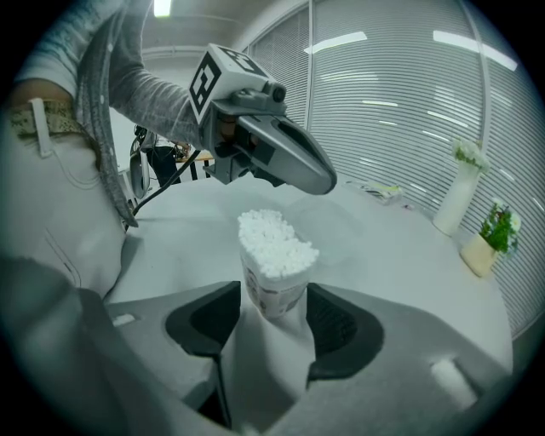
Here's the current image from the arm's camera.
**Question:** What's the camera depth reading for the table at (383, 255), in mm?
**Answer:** About 175 mm

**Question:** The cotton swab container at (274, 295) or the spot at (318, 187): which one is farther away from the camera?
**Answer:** The spot at (318, 187)

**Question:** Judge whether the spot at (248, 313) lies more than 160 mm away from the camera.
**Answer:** No

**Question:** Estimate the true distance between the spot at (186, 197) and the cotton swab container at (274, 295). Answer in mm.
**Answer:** About 400 mm

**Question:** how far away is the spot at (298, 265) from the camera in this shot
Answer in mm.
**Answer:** About 74 mm

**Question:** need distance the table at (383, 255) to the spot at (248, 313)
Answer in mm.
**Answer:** About 222 mm

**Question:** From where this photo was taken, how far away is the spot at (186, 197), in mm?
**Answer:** About 348 mm

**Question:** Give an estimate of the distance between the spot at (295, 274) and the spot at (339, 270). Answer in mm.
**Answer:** About 119 mm

